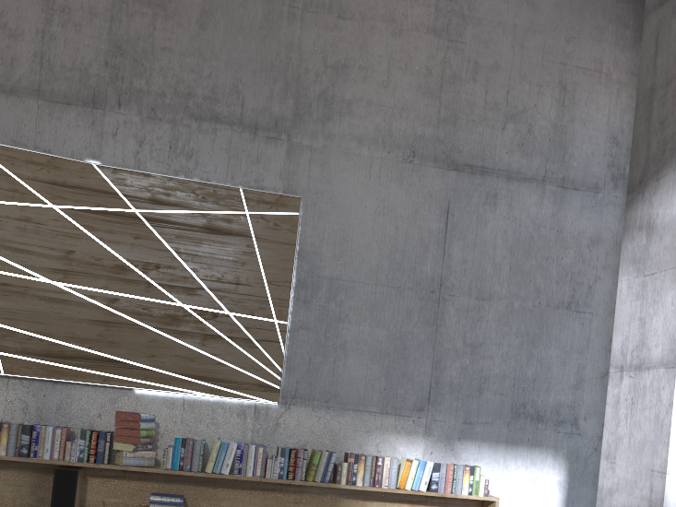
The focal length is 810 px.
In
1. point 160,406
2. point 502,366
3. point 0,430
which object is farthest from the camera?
point 502,366

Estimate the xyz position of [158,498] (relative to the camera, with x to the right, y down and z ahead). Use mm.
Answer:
(-1219, 1640, 5329)

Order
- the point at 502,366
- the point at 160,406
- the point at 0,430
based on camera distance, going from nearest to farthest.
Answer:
the point at 0,430 → the point at 160,406 → the point at 502,366

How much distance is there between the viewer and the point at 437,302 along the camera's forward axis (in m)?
6.13

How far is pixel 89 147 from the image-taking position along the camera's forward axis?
5.93 meters

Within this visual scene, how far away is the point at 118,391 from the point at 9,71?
2.30 meters

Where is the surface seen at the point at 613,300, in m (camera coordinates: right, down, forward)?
(2.19, 0.36, 6.35)

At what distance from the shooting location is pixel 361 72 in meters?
6.33

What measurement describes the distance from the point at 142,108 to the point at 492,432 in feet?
11.4

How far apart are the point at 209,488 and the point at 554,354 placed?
9.24 ft

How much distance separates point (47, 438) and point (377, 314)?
2.45 metres

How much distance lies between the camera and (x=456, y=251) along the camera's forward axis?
6219 mm

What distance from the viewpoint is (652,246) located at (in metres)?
3.03

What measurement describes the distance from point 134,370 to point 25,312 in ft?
2.62

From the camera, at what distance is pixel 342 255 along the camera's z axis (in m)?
6.08

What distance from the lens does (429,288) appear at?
20.1 ft

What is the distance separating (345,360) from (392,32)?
98.1 inches

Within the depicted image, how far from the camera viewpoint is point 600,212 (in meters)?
6.45

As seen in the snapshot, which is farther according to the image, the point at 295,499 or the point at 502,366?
the point at 502,366

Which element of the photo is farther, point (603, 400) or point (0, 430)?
point (603, 400)

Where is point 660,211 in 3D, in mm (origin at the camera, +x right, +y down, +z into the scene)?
(1198, -156, 3017)

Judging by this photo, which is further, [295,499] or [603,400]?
[603,400]

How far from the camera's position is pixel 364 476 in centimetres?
556
